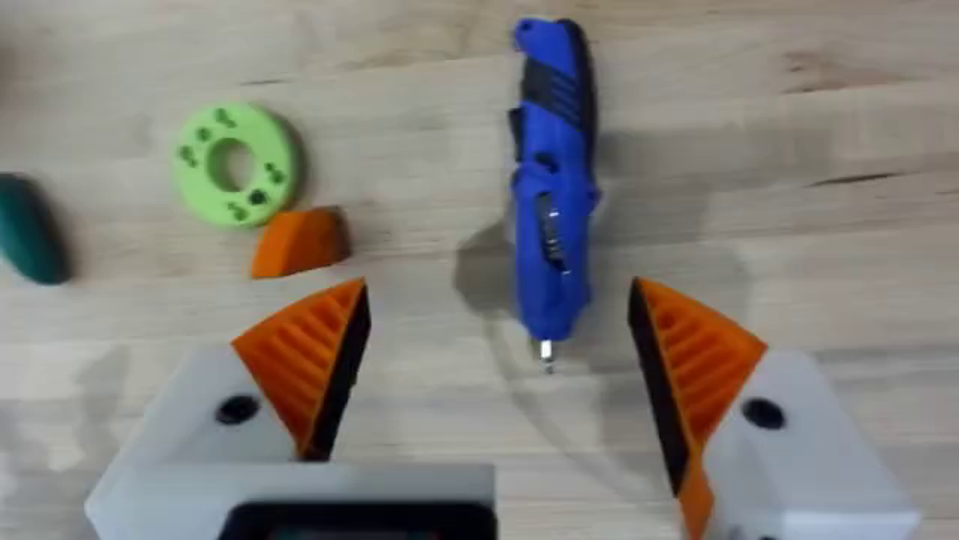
Quick check: the green disc wider than 4 centimetres? Write 1 for yes and 0 for no.
Answer:
1
What distance separates the blue screwdriver at [555, 114] from the green disc at [231, 125] (cm)?
Answer:
22.7 centimetres or so.
